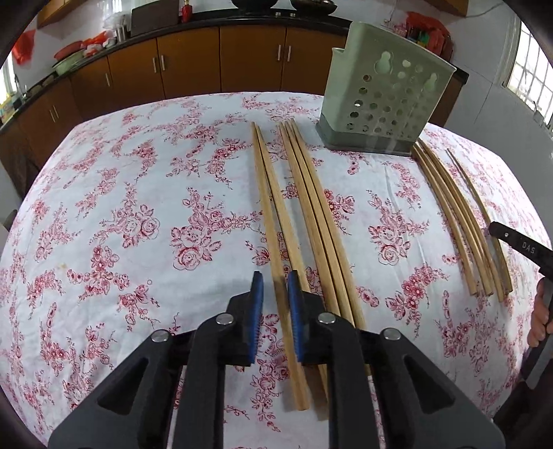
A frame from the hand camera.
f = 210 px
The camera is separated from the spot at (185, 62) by 0.89 m.
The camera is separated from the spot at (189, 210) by 0.15 m.
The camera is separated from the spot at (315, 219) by 0.15 m.
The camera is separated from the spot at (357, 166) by 0.20 m.
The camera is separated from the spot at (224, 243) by 0.14 m.
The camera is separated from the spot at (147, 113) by 0.24 m.
